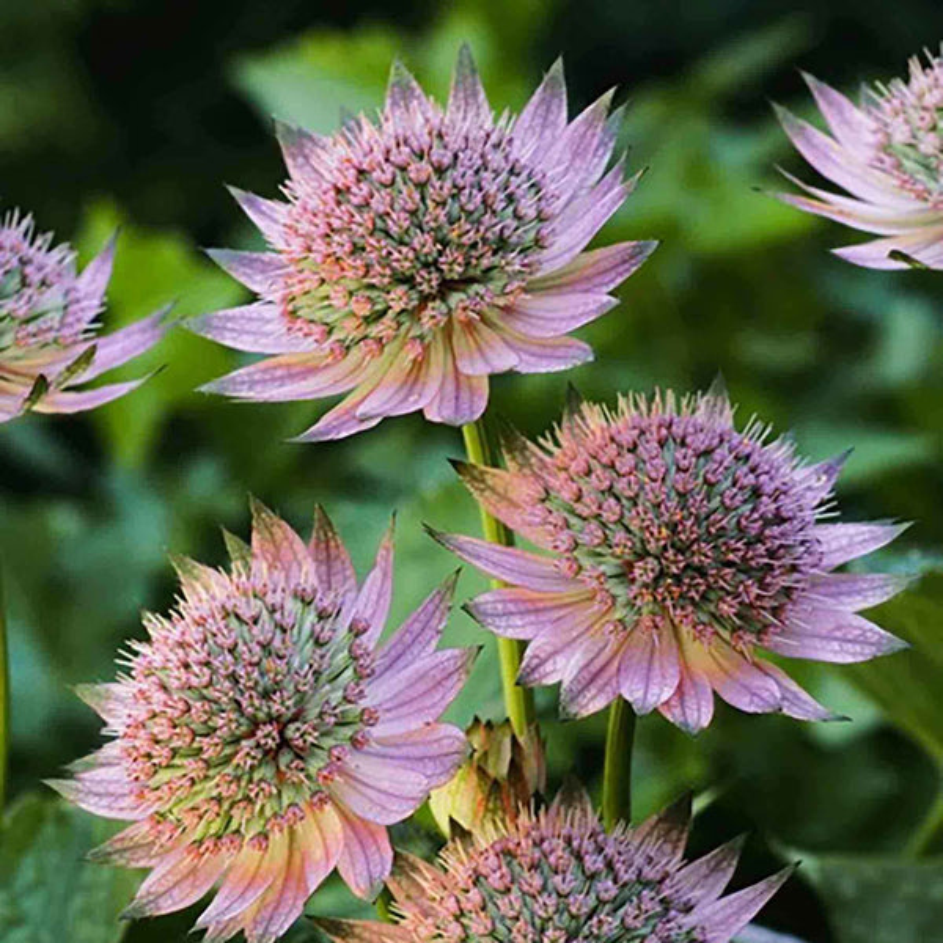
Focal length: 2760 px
Question: The green stem located at [500, 536]: more than 10 centimeters from the lens or not? (yes/no)
Answer: Yes.

Question: Not the pixel distance, the real one: how far is the green stem located at [500, 536] from the cluster of stamens located at [678, 516]?
Answer: 1.4 centimeters.

Question: How far away from the viewer does the cluster of stamens located at [678, 516] sit?
Answer: 18.4 centimeters.

Question: please estimate depth for the astrantia flower located at [675, 563]
Answer: 18.4 centimeters.

Question: What's the depth of the surface at [258, 390] in this frame?
Answer: 19.4 centimeters.

Question: What's the distance to the surface at [576, 175] from the camera position?
Answer: 20.0 centimeters.

